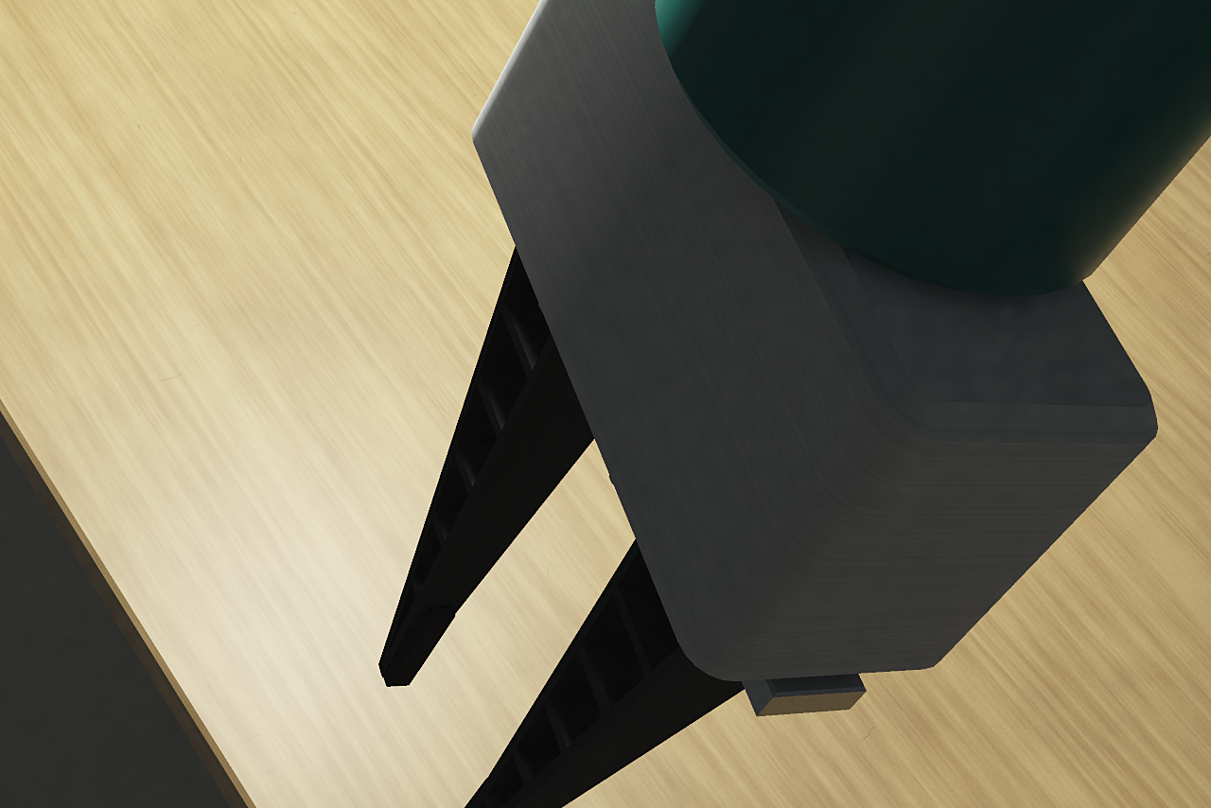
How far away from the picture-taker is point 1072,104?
23.8cm

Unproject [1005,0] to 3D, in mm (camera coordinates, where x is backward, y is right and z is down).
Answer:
(-230, 45, -45)

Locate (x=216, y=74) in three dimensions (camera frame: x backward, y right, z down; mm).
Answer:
(-883, -167, -142)

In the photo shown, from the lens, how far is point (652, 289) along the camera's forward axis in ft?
0.95

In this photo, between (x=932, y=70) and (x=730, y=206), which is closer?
(x=932, y=70)

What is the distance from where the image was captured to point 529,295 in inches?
13.95

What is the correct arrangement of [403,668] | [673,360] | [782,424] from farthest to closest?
1. [403,668]
2. [673,360]
3. [782,424]

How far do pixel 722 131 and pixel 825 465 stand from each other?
4.4 cm

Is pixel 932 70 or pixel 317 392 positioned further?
pixel 317 392

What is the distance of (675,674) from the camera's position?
0.31 meters

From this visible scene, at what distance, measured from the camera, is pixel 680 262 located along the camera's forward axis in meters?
0.28

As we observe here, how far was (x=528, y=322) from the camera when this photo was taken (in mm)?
352

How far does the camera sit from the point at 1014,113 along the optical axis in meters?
0.24

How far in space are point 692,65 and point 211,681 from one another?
504 mm

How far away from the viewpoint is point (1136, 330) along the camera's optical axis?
2.833 feet

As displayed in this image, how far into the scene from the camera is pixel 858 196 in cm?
25.1

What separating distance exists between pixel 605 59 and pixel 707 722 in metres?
0.47

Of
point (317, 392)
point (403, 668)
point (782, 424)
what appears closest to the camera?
point (782, 424)

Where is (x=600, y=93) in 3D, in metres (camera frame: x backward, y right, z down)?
(-0.302, -0.001, -0.046)

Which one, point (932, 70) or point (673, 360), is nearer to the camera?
point (932, 70)

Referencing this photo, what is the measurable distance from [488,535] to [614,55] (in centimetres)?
11.0

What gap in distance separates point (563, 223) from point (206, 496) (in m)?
0.48

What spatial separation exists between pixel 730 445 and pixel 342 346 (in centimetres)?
55.1
